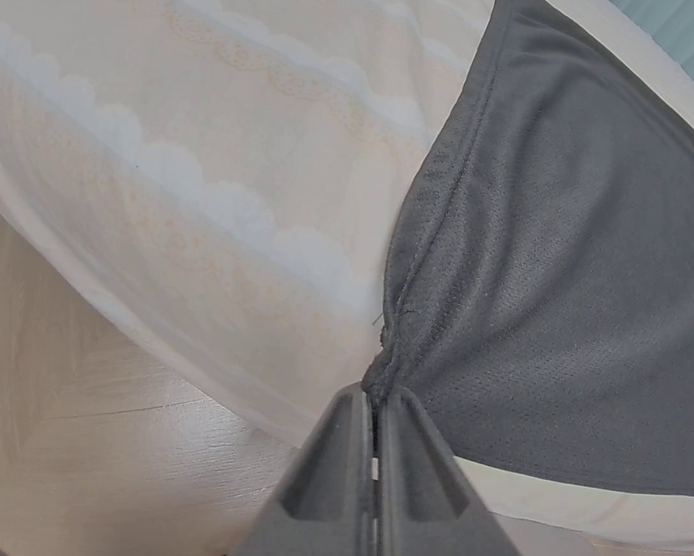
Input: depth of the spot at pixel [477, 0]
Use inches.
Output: 8.3 inches
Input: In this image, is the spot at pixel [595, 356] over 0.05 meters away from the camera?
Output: yes
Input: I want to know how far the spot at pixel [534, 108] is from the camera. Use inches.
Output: 5.8 inches
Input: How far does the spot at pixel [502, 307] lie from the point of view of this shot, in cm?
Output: 11.6 centimeters
